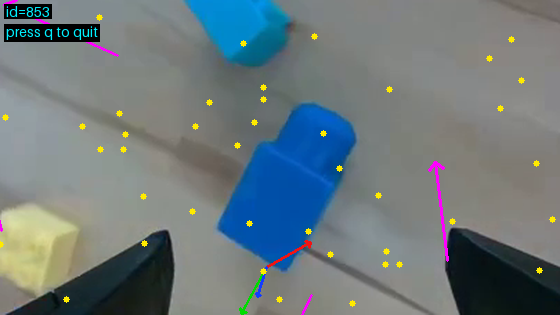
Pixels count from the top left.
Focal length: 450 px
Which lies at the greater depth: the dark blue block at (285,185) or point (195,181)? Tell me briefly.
Looks like point (195,181).
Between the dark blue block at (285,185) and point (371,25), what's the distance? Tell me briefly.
Close to 2.9 inches.
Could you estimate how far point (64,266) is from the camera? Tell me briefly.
About 8.7 inches from the camera.
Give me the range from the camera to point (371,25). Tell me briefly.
Looks like 7.1 inches.
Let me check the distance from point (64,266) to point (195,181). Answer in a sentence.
It comes to 3.3 inches.
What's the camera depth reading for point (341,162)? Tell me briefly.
6.5 inches, roughly.
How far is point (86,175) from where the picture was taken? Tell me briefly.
Approximately 8.6 inches.
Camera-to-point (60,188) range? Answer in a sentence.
It's roughly 8.8 inches from the lens.
